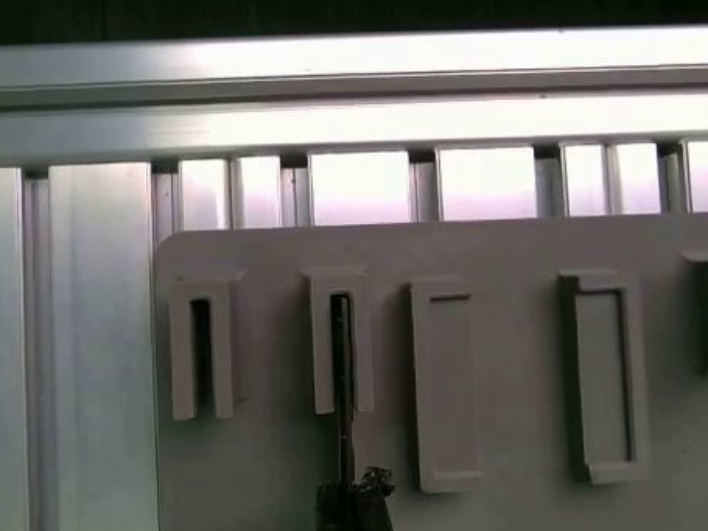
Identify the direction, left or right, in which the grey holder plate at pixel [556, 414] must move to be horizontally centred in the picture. left
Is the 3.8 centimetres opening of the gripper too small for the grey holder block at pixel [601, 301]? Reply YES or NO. NO
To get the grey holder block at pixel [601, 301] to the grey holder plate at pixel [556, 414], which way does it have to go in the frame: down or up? down
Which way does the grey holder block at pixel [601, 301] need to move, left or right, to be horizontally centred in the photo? left
